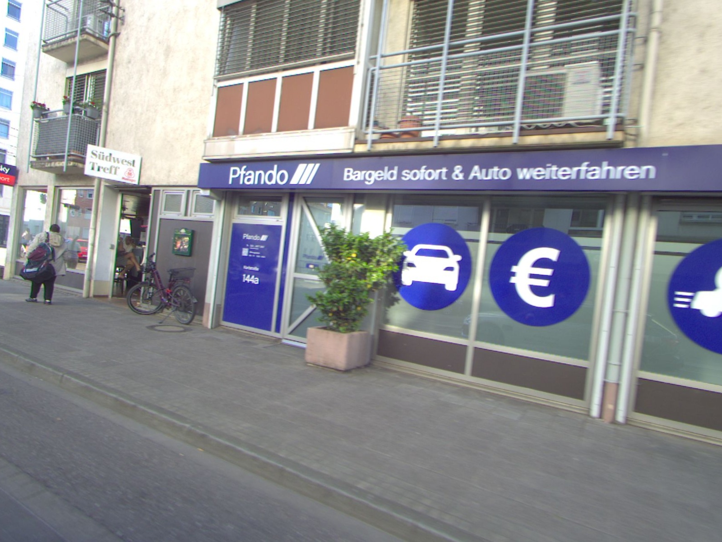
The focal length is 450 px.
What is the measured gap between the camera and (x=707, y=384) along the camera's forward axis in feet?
15.6

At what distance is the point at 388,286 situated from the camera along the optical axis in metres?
6.95

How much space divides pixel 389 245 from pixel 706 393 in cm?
386

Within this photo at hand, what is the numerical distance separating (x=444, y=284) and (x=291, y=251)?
272 cm

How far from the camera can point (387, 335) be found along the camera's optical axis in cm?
656

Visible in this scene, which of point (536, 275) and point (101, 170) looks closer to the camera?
point (536, 275)

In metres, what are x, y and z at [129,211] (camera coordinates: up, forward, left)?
(2.06, 15.96, 8.39)

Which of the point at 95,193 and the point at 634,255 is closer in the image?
the point at 634,255

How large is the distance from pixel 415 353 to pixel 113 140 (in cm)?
855

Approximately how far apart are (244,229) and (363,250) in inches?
114

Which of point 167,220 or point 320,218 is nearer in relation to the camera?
point 320,218

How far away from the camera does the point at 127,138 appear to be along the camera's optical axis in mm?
9962

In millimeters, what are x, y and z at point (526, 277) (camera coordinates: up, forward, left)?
(-82, 5709, -2101)

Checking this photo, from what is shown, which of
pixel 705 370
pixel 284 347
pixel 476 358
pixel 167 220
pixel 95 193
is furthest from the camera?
pixel 95 193

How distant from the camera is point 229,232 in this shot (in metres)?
8.30

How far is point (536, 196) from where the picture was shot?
225 inches

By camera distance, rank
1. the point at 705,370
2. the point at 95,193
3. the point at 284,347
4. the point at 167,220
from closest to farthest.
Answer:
the point at 705,370
the point at 284,347
the point at 167,220
the point at 95,193

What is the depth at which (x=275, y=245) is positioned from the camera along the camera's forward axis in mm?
7726

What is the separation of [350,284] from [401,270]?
3.16 ft

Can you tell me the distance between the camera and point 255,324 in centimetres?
784

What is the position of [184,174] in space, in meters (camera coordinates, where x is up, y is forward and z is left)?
(1.86, 8.91, 3.55)

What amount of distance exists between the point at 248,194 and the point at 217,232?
3.10 feet

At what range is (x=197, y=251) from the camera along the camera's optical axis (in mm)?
8741
